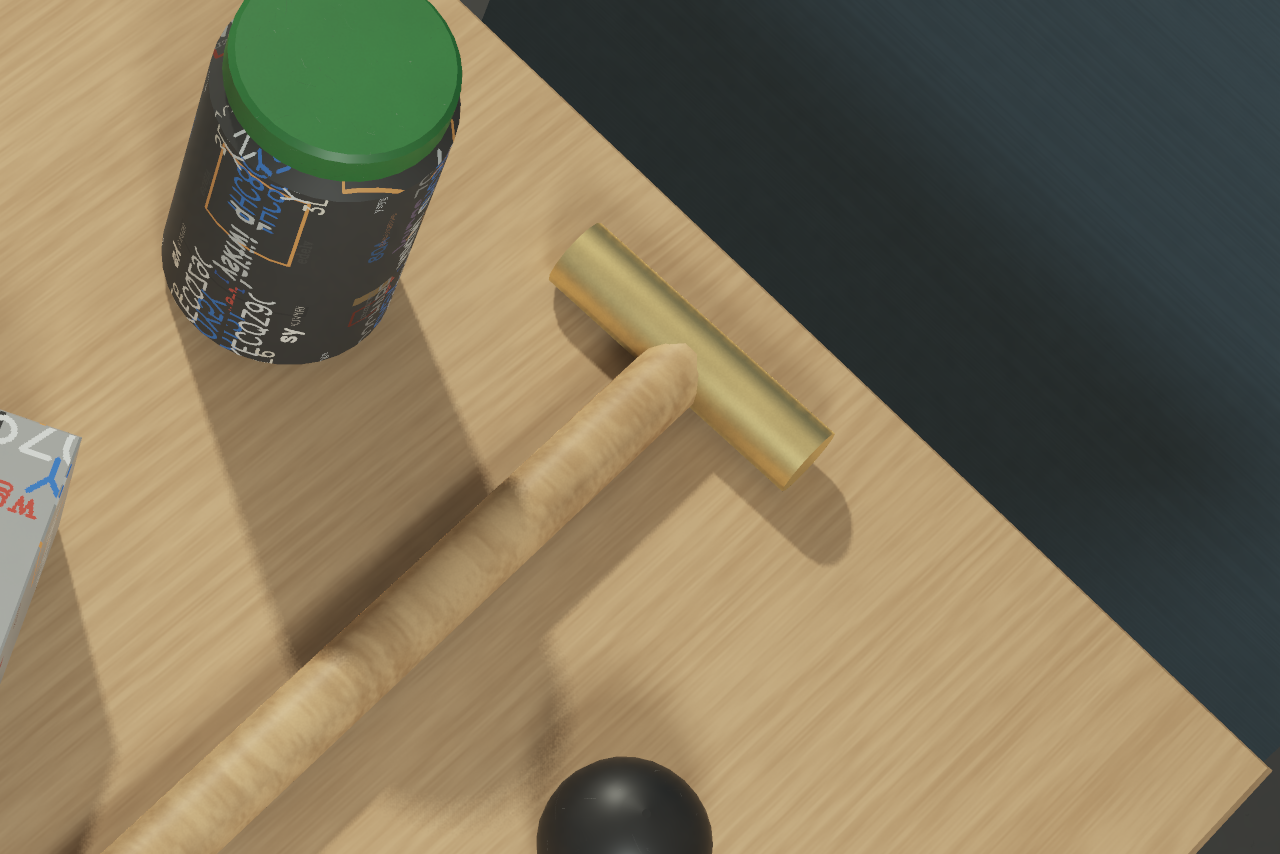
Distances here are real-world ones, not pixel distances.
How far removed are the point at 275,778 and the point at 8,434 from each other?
5.36 inches

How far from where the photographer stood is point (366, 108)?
1138 millimetres

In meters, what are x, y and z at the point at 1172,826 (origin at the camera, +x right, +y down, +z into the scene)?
(0.181, 0.136, 1.249)

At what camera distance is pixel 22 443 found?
1.133m

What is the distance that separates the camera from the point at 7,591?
1109 mm

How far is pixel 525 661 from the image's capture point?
121.6 centimetres

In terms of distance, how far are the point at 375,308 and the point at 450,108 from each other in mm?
108

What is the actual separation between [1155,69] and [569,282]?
350mm

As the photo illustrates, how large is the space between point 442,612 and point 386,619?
20 mm

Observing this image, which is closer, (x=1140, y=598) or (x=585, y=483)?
(x=585, y=483)

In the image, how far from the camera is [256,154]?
1140 millimetres

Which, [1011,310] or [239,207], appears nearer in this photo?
[239,207]

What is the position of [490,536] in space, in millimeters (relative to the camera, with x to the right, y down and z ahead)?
(-49, 36, 1205)

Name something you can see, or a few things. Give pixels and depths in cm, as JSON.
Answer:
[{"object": "hammer", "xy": [498, 535], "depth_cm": 120.6}]

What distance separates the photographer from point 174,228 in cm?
121.8

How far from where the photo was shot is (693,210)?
180.4 cm

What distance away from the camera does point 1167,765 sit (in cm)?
125.9

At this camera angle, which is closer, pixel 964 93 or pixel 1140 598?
pixel 964 93
